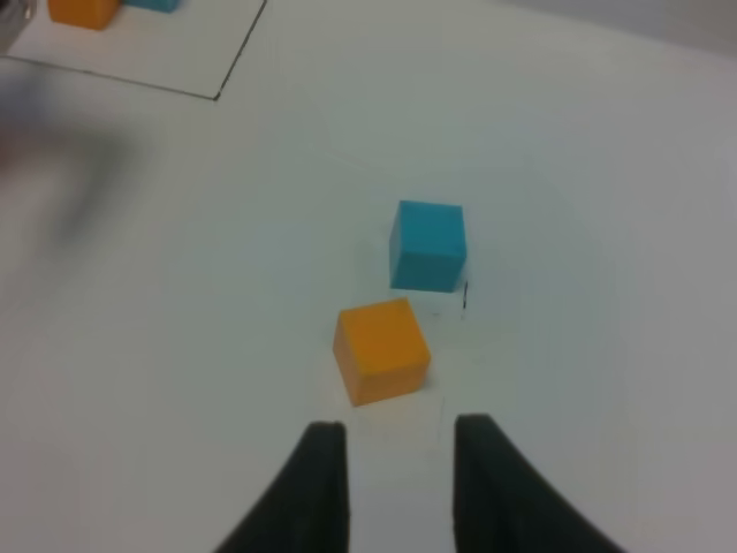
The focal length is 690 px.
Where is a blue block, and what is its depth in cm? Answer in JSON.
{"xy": [428, 242], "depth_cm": 41.6}
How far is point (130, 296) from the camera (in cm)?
41.5
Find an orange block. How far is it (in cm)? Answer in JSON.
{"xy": [380, 349], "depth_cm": 36.8}
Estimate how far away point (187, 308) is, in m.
0.414
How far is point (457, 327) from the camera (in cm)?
43.0
